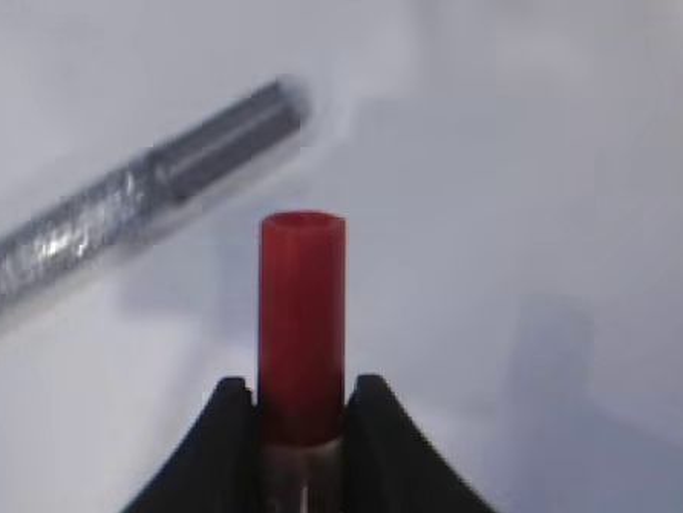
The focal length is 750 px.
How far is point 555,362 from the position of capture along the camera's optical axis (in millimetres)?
171

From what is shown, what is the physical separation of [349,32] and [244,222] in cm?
4.7

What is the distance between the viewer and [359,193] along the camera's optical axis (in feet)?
0.541

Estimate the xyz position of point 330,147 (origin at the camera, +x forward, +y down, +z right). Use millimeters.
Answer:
(163, -24, -3)

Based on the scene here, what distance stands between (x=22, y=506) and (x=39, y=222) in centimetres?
6.6

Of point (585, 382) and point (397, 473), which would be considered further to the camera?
point (585, 382)

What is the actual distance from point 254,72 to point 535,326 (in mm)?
83

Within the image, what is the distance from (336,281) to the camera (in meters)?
0.102

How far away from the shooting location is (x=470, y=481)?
6.85 inches

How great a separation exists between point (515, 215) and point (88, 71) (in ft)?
0.321

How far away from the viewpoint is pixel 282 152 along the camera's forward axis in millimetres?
163

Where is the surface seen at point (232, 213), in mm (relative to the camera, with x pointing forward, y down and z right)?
(165, -9, -24)

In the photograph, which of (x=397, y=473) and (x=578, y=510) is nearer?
(x=397, y=473)

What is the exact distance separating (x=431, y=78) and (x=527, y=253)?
0.044 metres

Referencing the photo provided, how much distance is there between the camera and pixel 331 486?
0.107 m

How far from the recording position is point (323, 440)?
105 millimetres

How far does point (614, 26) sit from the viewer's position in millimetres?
162

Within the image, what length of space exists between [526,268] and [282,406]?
0.083 meters

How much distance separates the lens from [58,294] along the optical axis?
16.6 cm

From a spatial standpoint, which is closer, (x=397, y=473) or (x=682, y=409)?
(x=397, y=473)

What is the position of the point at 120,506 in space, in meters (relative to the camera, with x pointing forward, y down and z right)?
(0.173, 0.057, -0.051)
